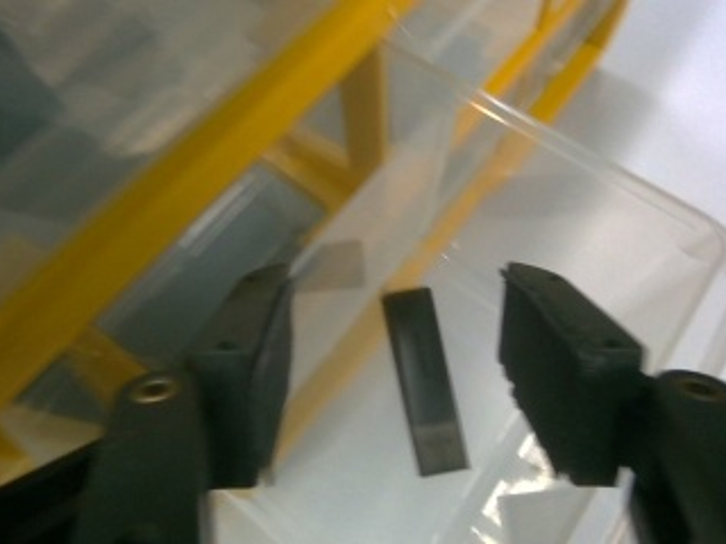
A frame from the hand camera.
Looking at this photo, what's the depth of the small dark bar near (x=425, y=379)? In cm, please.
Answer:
I'd estimate 16.1 centimeters.
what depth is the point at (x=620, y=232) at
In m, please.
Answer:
The point at (x=620, y=232) sits about 0.322 meters away.
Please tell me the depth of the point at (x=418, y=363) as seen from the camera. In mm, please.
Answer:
I'd say 163 millimeters.
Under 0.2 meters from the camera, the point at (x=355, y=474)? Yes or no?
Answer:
No.
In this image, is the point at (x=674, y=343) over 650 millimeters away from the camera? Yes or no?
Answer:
No.
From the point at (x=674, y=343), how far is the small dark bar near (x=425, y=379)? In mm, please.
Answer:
207 millimeters
